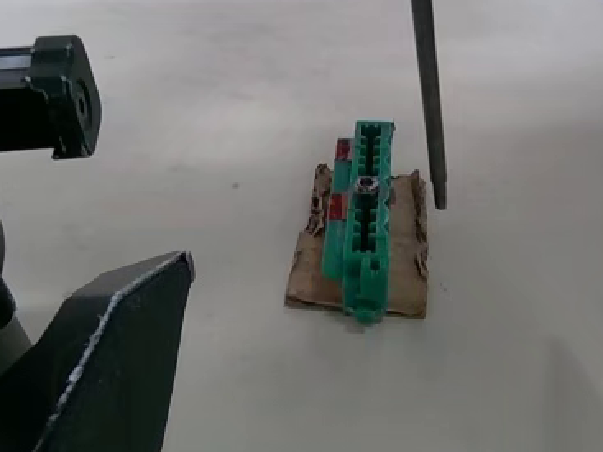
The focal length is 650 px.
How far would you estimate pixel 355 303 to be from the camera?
12.5 cm

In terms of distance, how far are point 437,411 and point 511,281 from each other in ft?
0.116

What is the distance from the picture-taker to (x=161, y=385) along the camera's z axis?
0.092 meters

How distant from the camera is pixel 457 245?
14.1 cm

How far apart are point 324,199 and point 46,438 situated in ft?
0.325

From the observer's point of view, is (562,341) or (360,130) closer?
(562,341)

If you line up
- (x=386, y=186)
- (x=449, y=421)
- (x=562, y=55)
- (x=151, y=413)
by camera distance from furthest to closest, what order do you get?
(x=562, y=55)
(x=386, y=186)
(x=449, y=421)
(x=151, y=413)

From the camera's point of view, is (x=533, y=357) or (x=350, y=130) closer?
(x=533, y=357)

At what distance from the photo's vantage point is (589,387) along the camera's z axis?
113 mm

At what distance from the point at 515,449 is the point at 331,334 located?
40 millimetres

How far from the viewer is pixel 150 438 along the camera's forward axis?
0.086 m

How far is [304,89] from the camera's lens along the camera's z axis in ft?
0.615

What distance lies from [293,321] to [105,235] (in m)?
0.050

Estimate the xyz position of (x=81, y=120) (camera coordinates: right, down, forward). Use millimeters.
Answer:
(-29, -14, 87)

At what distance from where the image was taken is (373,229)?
0.431ft

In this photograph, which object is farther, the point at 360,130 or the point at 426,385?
the point at 360,130

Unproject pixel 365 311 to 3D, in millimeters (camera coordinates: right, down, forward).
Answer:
(13, 17, 124)

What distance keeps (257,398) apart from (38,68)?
6.6 cm

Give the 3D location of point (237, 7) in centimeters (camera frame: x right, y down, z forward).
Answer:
(-2.2, -7.6, 22.7)

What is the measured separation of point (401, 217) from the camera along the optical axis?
14.6 cm

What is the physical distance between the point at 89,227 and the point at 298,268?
51 mm

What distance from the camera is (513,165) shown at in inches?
6.22

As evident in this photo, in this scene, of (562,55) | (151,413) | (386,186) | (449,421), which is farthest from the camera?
(562,55)
